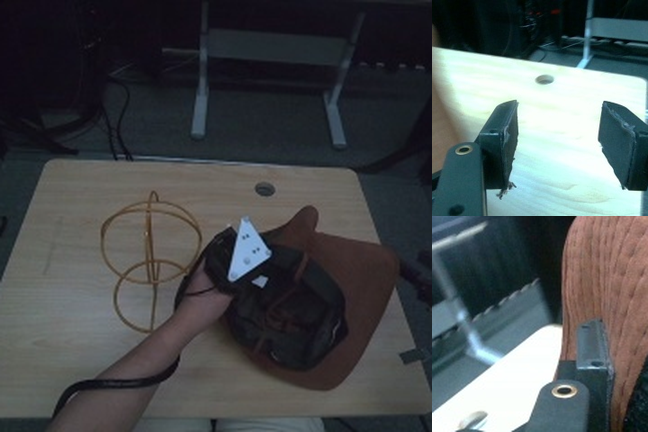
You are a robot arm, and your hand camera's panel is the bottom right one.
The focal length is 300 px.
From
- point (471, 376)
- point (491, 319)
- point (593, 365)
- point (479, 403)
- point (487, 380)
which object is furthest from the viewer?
point (491, 319)

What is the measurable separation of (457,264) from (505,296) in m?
0.48

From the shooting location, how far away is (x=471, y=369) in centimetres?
178.7

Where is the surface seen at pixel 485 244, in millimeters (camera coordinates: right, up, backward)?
(-390, 579, -2264)

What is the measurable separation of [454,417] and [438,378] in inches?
56.37

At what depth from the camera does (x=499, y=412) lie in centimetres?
44.3

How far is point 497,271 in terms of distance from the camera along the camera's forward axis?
7.811 ft

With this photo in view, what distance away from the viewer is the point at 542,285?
1570mm

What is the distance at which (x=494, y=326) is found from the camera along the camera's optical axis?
221.5 centimetres

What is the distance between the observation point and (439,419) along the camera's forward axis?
48.0 centimetres

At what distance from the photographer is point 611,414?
90mm

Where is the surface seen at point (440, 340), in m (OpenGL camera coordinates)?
(-0.714, -0.123, -2.295)

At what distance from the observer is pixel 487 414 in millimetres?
449

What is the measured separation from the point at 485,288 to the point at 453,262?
1.020 feet

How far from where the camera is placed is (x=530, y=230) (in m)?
1.45

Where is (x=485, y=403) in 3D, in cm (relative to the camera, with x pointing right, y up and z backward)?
(-8.4, -12.4, -47.3)

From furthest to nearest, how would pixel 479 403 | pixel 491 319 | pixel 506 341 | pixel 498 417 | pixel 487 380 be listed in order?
pixel 491 319
pixel 506 341
pixel 487 380
pixel 479 403
pixel 498 417

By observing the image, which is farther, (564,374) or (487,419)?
(487,419)

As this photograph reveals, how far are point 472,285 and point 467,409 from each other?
1886mm

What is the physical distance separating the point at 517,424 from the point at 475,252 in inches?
77.88

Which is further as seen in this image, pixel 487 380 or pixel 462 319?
pixel 462 319

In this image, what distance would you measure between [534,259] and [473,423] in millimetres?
1169
